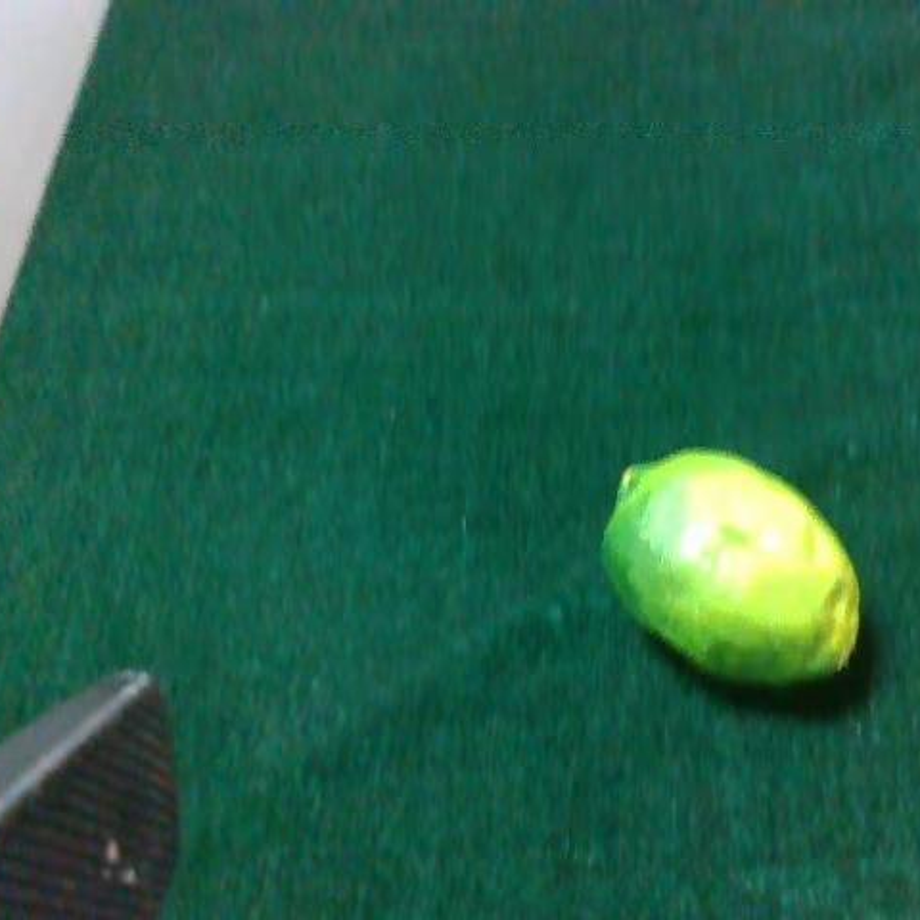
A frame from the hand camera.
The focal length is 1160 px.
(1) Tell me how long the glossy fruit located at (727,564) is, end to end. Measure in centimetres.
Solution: 8.8
